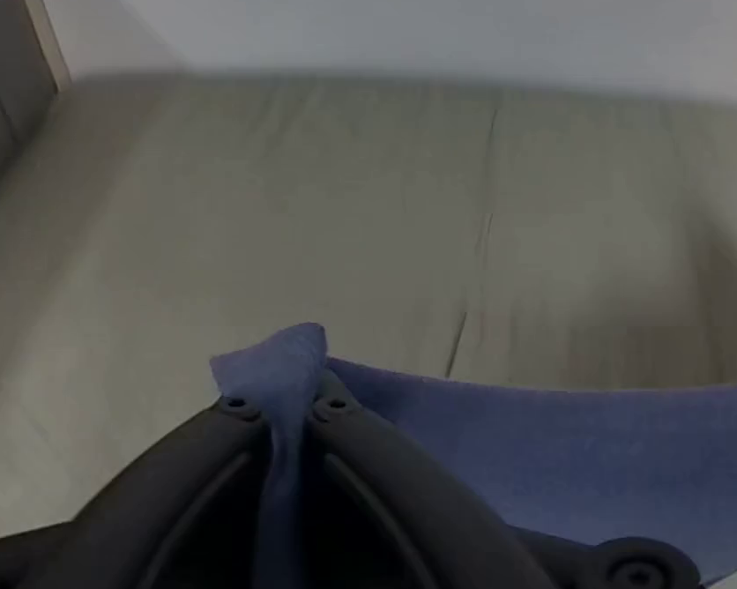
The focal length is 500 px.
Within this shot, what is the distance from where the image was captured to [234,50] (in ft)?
2.181

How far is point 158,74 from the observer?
2.247 feet

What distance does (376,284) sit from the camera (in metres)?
0.482

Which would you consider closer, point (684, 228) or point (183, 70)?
point (684, 228)

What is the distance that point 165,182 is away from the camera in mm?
548

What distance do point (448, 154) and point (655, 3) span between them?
401 millimetres

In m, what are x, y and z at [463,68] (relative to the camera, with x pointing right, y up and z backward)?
(0.149, 0.325, -0.681)

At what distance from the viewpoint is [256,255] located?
49.6cm

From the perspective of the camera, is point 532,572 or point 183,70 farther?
point 183,70

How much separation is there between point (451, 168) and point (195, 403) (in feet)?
1.247

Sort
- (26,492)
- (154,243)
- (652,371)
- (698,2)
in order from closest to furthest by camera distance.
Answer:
(26,492) < (652,371) < (154,243) < (698,2)

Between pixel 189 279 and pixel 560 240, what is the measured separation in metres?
0.385

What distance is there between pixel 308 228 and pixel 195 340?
0.166 metres

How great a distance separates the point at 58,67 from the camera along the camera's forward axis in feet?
2.150

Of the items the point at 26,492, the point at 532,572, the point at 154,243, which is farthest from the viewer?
the point at 154,243

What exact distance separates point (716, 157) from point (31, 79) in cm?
103.9

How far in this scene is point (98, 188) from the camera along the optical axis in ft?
1.770

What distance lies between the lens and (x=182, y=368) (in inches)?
16.63

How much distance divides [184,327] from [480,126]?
439 mm

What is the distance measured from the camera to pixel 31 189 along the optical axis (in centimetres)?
53.6

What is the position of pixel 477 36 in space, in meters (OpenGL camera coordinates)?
(0.166, 0.355, -0.637)

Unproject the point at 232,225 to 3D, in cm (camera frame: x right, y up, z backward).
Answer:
(-14.4, 7.1, -51.5)
